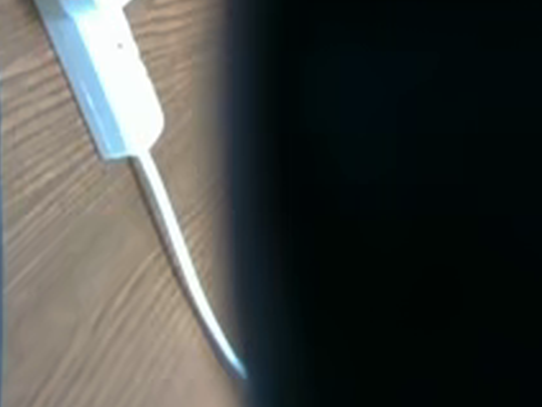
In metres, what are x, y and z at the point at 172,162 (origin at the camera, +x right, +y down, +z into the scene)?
(-0.074, -0.033, 0.705)

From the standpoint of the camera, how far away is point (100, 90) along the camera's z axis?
0.59m

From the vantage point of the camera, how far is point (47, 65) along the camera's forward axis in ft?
1.89

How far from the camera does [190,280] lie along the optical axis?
0.70m

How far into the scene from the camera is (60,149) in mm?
576

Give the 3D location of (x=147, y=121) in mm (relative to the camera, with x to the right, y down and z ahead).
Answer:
(-84, -59, 630)

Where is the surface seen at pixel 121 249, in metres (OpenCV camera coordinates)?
(-0.099, 0.031, 0.621)

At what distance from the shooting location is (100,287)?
593 mm

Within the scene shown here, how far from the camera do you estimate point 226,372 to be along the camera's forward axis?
735mm

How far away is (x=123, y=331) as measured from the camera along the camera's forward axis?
0.61 meters

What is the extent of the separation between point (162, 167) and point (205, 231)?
77mm

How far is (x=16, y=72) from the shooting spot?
1.800 ft

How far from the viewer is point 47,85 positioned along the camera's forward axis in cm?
57.5
